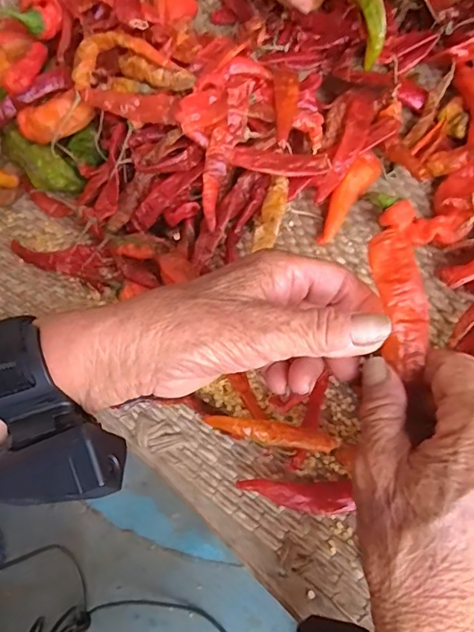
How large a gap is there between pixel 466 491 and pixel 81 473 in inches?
6.33

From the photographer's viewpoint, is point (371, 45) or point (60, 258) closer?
point (60, 258)

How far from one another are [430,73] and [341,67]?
0.278 ft

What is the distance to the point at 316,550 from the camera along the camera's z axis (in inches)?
11.41

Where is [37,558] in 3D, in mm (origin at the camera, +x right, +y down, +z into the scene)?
(-271, 329, 639)

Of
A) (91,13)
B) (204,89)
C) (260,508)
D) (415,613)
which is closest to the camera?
(415,613)

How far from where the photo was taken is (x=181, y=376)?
0.743 feet

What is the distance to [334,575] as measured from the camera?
0.926 ft

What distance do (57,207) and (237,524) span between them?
0.892ft

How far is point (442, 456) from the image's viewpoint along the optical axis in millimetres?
197

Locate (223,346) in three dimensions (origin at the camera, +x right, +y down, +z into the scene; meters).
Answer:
(-0.006, 0.013, 0.213)

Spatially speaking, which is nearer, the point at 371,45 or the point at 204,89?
the point at 204,89

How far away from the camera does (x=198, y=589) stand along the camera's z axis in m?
0.624

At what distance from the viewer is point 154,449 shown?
0.308m

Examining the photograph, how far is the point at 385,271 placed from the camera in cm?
24.2

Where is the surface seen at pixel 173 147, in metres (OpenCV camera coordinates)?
(-0.046, -0.119, 0.368)

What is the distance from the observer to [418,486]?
0.196 m

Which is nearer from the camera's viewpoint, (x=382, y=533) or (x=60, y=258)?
(x=382, y=533)

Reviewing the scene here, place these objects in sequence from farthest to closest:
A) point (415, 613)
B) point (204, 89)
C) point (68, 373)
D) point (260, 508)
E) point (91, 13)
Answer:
point (91, 13)
point (204, 89)
point (260, 508)
point (68, 373)
point (415, 613)

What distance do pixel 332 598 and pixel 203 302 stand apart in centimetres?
19.1

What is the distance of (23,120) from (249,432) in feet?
0.921

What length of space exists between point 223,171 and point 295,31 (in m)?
0.209

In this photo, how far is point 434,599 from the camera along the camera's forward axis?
7.17 inches
